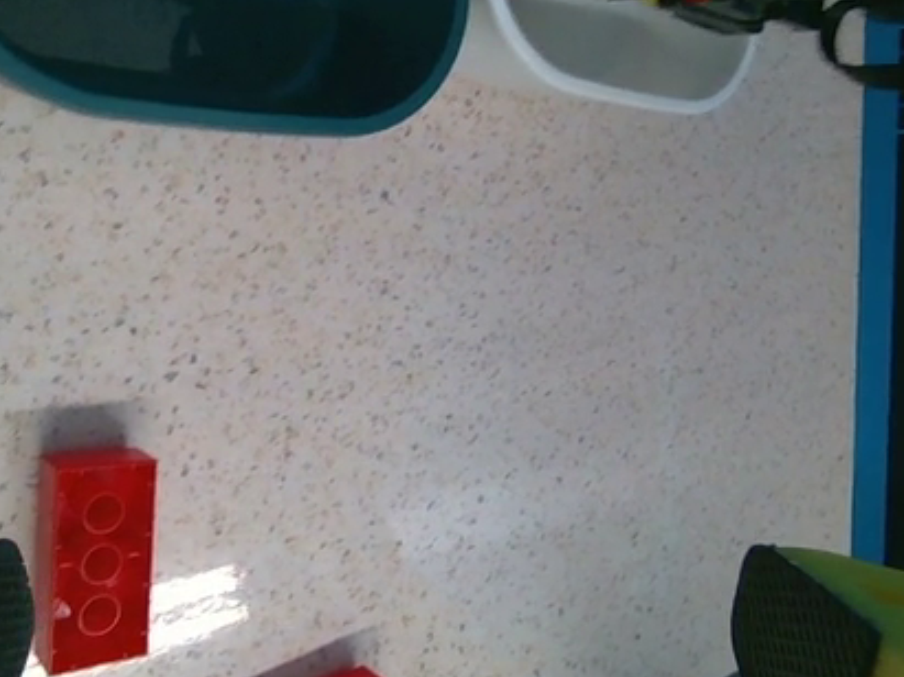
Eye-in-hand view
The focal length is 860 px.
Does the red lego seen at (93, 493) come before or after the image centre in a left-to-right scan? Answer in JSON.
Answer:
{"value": "before"}
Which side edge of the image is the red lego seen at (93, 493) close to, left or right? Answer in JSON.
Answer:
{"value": "left"}
